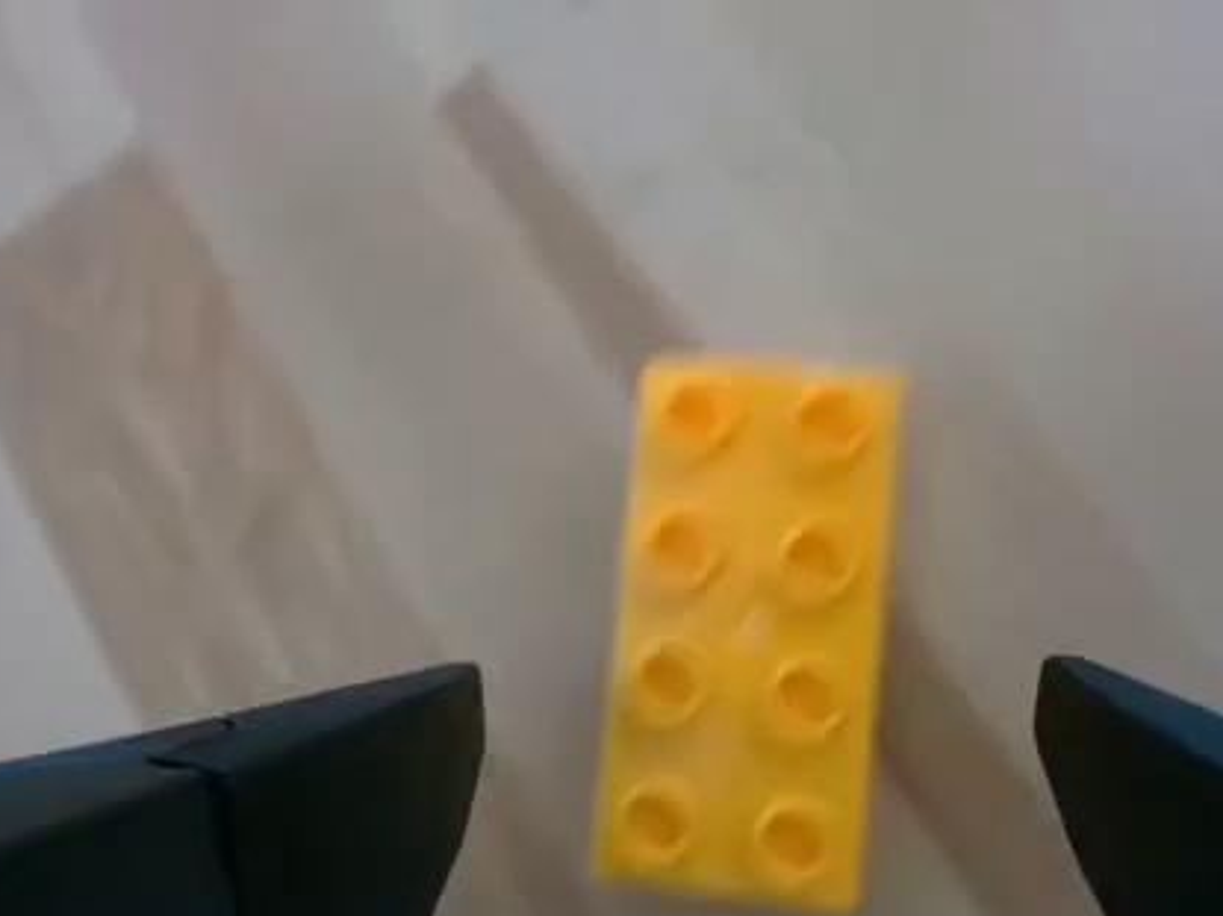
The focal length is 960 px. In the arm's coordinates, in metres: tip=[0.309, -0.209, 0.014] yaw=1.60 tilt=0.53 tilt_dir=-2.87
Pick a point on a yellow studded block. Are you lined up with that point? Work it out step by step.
Yellow studded block: at (755, 549)
Going straight down, the gripper lands at: (757, 704)
Gap right in the picture ≈ 0.000 m
Gap up in the picture ≈ 0.017 m
Picture right, in the arm's axes = (cos(yaw), sin(yaw)) = (cos(1.60), sin(1.60)) = (-0.029, 1.000)
Picture up, in the arm's axes = (-sin(yaw), cos(yaw)) = (-1.000, -0.029)
Move = gap right × picture right + gap up × picture up = 0.000 × (-0.029, 1.000) + 0.017 × (-1.000, -0.029) = (-0.017, 0.000) m
Target = tip + move = (0.309, -0.209) + (-0.017, 0.000) = (0.292, -0.209) m
Distance to move = √((-0.017)² + 0.000²) = 0.017 m
Lined up (within 0.02 m)? 0.017 < 0.02, so yes
